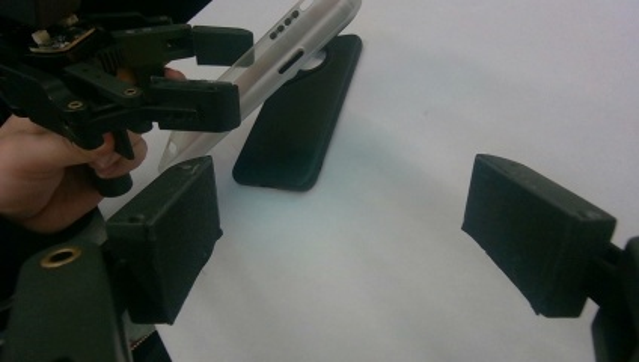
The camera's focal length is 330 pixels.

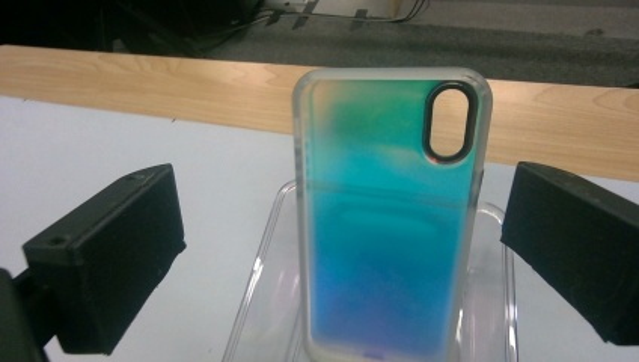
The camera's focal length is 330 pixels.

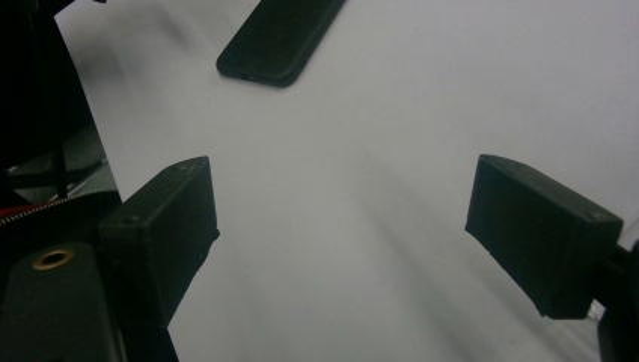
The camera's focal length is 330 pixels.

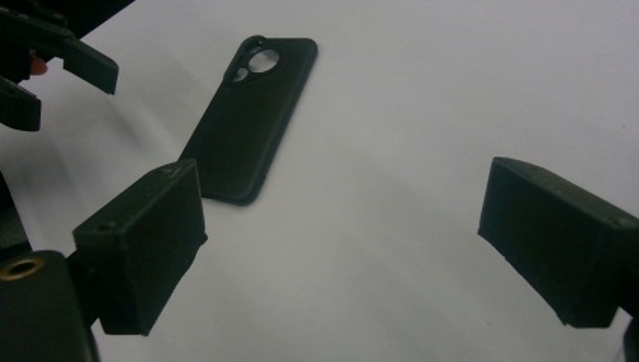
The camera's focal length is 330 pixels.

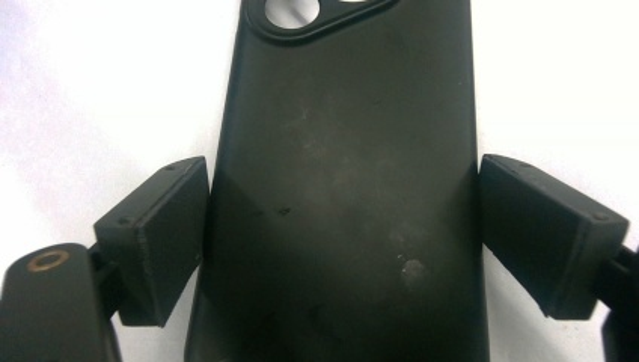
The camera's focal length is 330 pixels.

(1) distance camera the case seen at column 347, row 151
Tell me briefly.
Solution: Maybe 0.091 metres.
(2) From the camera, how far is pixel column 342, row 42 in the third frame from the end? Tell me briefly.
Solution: Its depth is about 0.252 metres.
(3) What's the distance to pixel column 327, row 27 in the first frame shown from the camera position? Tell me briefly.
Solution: 0.150 metres from the camera.
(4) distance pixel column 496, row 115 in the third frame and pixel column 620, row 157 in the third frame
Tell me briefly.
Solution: About 0.059 metres.
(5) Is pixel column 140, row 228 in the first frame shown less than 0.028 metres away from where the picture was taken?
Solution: No
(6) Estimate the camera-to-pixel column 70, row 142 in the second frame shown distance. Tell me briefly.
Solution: The depth is 0.312 metres.
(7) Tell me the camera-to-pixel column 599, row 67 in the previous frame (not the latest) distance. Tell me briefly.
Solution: 0.218 metres from the camera.
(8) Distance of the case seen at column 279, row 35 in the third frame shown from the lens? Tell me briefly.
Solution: Looks like 0.261 metres.
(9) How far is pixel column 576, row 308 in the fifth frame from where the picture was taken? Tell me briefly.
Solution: That's 0.065 metres.
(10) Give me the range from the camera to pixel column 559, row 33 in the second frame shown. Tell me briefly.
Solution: That's 1.146 metres.
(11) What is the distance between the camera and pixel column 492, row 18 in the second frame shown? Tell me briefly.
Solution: Approximately 1.247 metres.
